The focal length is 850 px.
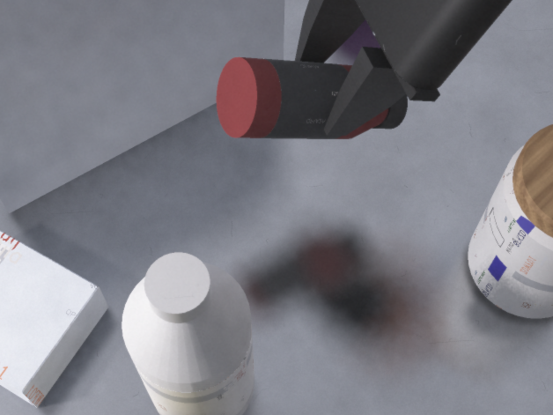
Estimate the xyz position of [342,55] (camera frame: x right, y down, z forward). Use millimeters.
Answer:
(51, -117, 653)

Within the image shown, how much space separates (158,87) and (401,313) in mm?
222

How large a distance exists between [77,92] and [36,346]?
15.7 centimetres

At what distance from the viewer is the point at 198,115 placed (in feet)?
2.058

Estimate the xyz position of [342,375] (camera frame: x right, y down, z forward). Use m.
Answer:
(0.042, 0.107, 0.540)

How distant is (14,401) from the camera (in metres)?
0.531

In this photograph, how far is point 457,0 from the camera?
0.372 meters

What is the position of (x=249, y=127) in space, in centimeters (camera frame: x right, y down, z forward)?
(-1.4, -4.2, 44.4)

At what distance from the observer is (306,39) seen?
18.52 inches

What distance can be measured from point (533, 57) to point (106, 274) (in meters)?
0.360

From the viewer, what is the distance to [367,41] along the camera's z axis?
2.163 ft

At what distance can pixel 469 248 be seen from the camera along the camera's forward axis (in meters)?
0.568

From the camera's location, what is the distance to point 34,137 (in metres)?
0.540

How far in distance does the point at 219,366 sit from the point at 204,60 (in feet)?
0.795

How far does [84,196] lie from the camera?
0.596 m

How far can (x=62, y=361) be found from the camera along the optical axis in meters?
0.529
